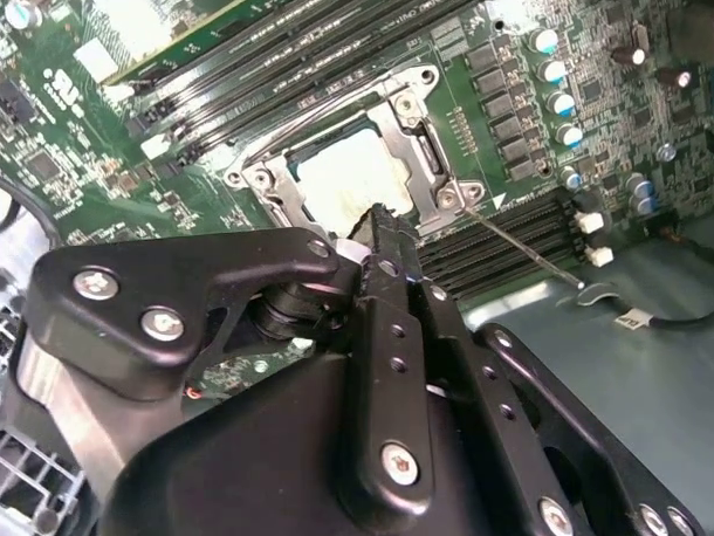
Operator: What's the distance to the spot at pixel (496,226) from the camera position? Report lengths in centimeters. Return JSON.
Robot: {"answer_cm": 21.9}
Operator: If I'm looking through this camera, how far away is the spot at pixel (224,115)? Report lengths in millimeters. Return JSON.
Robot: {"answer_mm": 192}
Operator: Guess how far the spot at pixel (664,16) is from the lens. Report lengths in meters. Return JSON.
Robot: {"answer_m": 0.175}
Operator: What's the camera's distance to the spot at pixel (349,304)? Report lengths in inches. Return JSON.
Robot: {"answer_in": 4.5}
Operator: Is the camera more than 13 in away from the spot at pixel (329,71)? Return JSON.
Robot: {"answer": false}
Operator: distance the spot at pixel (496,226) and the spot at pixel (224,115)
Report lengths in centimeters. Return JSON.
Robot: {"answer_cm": 13.2}
